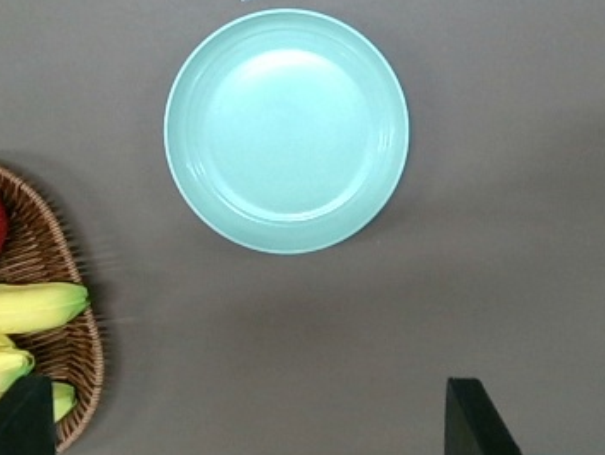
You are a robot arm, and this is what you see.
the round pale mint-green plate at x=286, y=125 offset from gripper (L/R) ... right: 0.3 cm
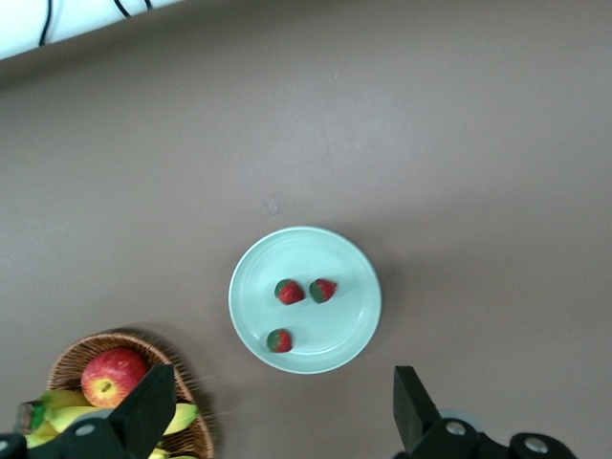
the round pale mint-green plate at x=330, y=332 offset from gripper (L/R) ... right: 3.8 cm
